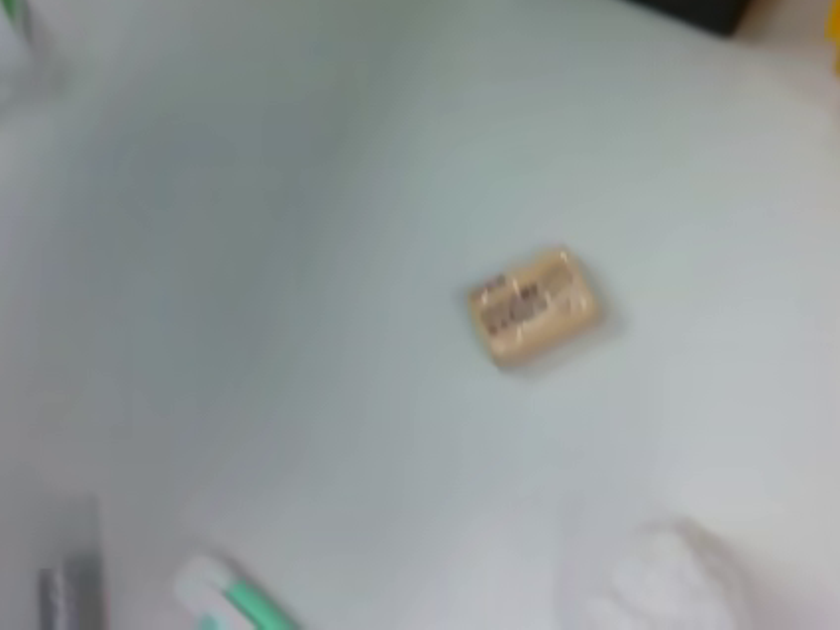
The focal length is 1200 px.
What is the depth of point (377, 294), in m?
0.342
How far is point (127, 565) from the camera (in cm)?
32.9
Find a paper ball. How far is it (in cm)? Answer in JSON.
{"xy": [656, 585], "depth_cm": 28.9}
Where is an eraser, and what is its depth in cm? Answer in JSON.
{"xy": [533, 308], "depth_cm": 31.7}
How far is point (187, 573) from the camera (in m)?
0.318
